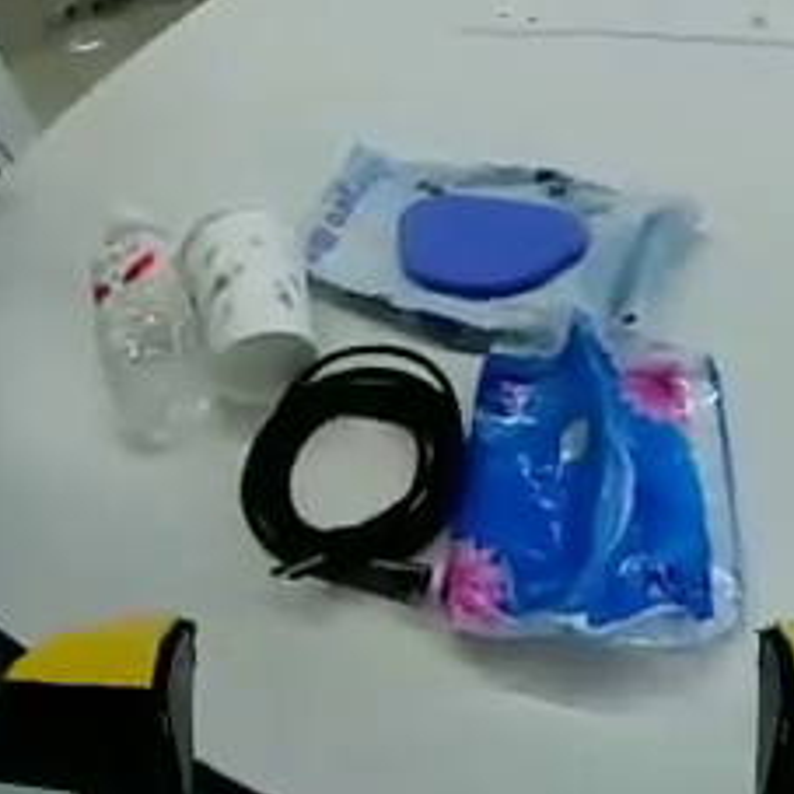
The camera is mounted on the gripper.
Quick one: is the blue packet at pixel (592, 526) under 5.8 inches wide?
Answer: yep
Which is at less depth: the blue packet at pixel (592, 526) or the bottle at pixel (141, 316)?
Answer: the blue packet
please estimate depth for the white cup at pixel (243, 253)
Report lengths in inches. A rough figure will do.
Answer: 14 inches
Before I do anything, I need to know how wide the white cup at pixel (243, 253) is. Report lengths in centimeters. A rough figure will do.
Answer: 5 centimeters
